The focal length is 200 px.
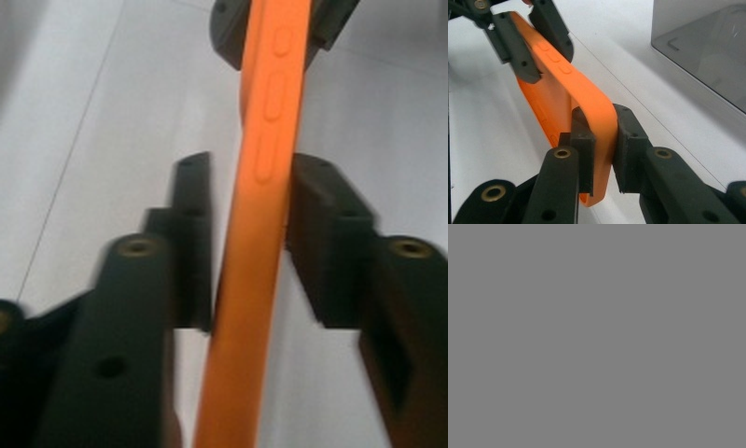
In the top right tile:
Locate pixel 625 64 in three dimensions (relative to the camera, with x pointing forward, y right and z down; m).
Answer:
(0.257, 0.035, -0.060)

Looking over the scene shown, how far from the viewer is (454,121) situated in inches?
9.00

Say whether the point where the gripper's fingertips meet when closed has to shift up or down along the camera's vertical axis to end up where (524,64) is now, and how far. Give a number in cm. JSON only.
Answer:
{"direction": "up", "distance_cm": 3.4}

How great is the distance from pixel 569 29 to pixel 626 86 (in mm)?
162

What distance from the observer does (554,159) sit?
6.4 cm

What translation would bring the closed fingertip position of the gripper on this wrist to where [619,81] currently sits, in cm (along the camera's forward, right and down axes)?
(12.6, 2.5, -4.2)

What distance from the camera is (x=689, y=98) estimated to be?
21.1 cm

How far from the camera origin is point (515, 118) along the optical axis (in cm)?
22.2

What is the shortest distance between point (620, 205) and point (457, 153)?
0.173 meters

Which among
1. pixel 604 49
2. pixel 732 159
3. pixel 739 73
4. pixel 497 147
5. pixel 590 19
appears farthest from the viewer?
pixel 590 19

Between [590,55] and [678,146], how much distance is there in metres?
0.164

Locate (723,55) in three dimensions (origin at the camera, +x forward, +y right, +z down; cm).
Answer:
(24.1, 14.4, -6.4)

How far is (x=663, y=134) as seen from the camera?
0.189 metres

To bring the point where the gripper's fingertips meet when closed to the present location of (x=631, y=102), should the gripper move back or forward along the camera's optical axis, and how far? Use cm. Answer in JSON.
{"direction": "forward", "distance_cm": 10.4}

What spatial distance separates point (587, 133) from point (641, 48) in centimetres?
22.4

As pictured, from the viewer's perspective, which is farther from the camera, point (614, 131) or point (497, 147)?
point (497, 147)

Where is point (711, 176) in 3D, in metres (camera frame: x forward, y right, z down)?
(0.162, 0.088, 0.050)

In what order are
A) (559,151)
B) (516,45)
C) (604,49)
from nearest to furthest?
(559,151) < (516,45) < (604,49)

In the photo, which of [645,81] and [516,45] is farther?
[645,81]

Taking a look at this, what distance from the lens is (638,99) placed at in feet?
0.717

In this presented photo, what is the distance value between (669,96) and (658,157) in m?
0.160

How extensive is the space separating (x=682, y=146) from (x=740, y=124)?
56mm

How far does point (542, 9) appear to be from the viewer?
124 mm

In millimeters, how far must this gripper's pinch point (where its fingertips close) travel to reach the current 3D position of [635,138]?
43

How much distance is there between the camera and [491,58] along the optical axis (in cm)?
30.2

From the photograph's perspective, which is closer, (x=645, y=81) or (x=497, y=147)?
(x=497, y=147)

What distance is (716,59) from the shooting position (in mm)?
238
